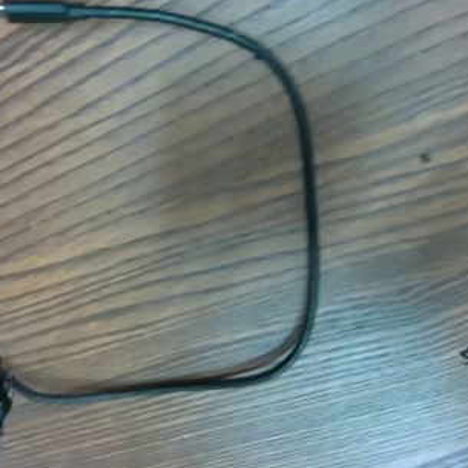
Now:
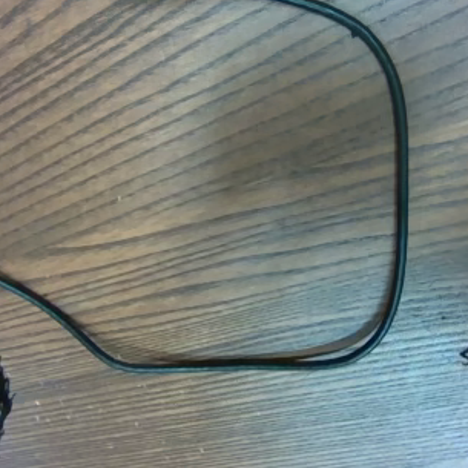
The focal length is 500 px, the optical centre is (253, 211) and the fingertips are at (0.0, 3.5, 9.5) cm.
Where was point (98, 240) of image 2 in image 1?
[13, 269]
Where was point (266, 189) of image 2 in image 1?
[181, 210]
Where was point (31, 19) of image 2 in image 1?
out of view
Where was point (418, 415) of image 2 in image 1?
[341, 424]
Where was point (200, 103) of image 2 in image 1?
[111, 127]
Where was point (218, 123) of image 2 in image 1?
[130, 146]
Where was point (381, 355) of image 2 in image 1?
[302, 367]
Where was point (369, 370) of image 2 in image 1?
[292, 383]
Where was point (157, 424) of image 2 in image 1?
[83, 456]
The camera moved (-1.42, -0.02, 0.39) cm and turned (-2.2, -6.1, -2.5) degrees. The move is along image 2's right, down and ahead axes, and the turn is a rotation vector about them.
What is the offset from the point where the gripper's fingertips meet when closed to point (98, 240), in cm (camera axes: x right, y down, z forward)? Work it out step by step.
In image 1: (13, 269)
Lens distortion: small, but the parallax is too slight for a reliable depth
Depth by eye ≈ 24.7 cm
Right of the camera = (x − centre x) × depth / focal length = (98 − 253) × 24.7 / 500 = -7.7 cm
Down from the camera = (y − centre y) × depth / focal length = (240 − 211) × 24.7 / 500 = 1.4 cm
Offset = (right, down, depth) − fingertips = (-7.7, 1.4, 24.7) − (0.0, 3.5, 9.5) = (-7.7, -2.1, 15.2) cm
Between the fingers? no
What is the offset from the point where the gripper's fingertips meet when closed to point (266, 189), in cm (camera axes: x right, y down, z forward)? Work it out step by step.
In image 1: (181, 210)
Lens distortion: small
With the camera's turn undone = (181, 210) rotated by (2.2, 6.1, 2.5) degrees = (235, 189)
Parallax in x = 235 − 266 = -31 px
Pixels from centre = 235 − 253 = -18 px
Depth = (focal length × move right − pixels from centre × move ahead) / parallax = (500 × (-1.42) − (-18) × 0.39) / (-31) = (-710 − (-7.02)) / (-31) = -702.98 / (-31) = 22.7 cm
Right of the camera = (x − centre x) × depth / focal length = (266 − 253) × 22.7 / 500 = 0.6 cm
Down from the camera = (y − centre y) × depth / focal length = (189 − 211) × 22.7 / 500 = -1.0 cm
Offset = (right, down, depth) − fingertips = (0.6, -1.0, 22.7) − (0.0, 3.5, 9.5) = (0.6, -4.5, 13.2) cm
Between the fingers? no
